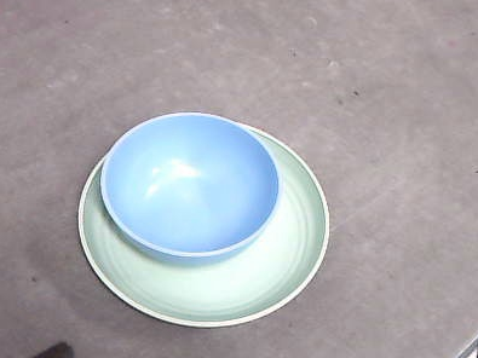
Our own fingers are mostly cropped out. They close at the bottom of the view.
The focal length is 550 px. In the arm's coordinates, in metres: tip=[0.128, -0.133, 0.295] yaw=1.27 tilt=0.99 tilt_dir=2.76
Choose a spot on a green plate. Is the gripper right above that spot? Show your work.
Green plate: at (246, 277)
Spot straight below the gripper: below the picture
Gap right in the picture ≈ 0.005 m
Gap up in the picture ≈ 0.173 m
Picture right, in the arm's axes = (cos(yaw), sin(yaw)) = (cos(1.27), sin(1.27)) = (0.296, 0.955)
Picture up, in the arm's axes = (-sin(yaw), cos(yaw)) = (-0.955, 0.296)
Move = gap right · picture right + gap up · picture up = 0.005 · (0.296, 0.955) + 0.173 · (-0.955, 0.296) = (-0.164, 0.056) m
Goal = tip + move = (0.128, -0.133) + (-0.164, 0.056) = (-0.036, -0.077) m
Distance to move = √((-0.164)² + 0.056²) = 0.173 m
Lined up (within 0.02 m)? 0.173 ≥ 0.02, so no
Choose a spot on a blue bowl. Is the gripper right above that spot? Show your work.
Blue bowl: at (190, 186)
Spot straight below the gripper: below the picture
Gap right in the picture ≈ -0.047 m
Gap up in the picture ≈ 0.261 m
Picture right, in the arm's axes = (cos(yaw), sin(yaw)) = (cos(1.27), sin(1.27)) = (0.296, 0.955)
Picture up, in the arm's axes = (-sin(yaw), cos(yaw)) = (-0.955, 0.296)
Move = gap right · picture right + gap up · picture up = -0.047 · (0.296, 0.955) + 0.261 · (-0.955, 0.296) = (-0.263, 0.032) m
Goal = tip + move = (0.128, -0.133) + (-0.263, 0.032) = (-0.135, -0.101) m
Distance to move = √((-0.263)² + 0.032²) = 0.265 m
Lined up (within 0.02 m)? 0.265 ≥ 0.02, so no
